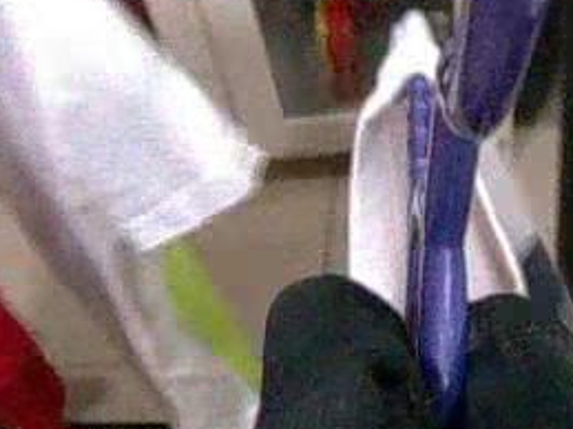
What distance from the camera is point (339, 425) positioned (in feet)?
0.214

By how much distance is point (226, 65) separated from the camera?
1103 mm

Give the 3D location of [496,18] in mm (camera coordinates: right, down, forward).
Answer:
(16, -15, 66)

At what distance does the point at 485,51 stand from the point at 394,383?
27 millimetres

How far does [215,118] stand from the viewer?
0.393 metres

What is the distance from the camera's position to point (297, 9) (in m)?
1.067

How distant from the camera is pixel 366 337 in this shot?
7.6 centimetres

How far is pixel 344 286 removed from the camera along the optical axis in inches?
3.32

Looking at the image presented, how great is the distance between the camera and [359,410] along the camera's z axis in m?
0.067

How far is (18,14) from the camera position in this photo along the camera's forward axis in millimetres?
358

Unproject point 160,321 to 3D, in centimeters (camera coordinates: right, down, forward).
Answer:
(-7.3, 6.3, 52.6)

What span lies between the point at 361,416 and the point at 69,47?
0.322 m

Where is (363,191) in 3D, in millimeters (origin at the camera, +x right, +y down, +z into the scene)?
(12, -3, 138)

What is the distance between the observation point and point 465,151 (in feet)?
0.251
